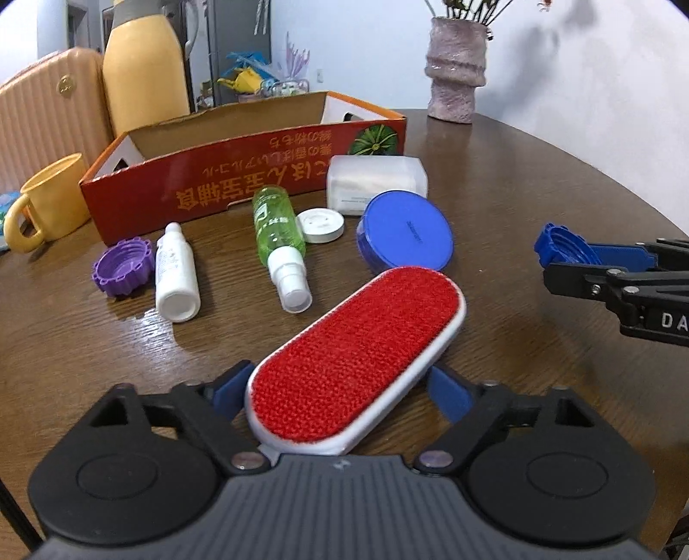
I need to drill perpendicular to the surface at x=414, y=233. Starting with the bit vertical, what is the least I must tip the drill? 27°
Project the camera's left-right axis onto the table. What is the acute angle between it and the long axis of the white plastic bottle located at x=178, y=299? 68°
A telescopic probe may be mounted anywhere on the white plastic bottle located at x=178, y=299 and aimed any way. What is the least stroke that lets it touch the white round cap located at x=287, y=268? 1.8 inches
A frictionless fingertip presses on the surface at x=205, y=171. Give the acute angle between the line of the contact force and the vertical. 87°
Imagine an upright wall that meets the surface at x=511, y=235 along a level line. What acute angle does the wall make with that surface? 90°
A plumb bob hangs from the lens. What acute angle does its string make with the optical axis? 48°
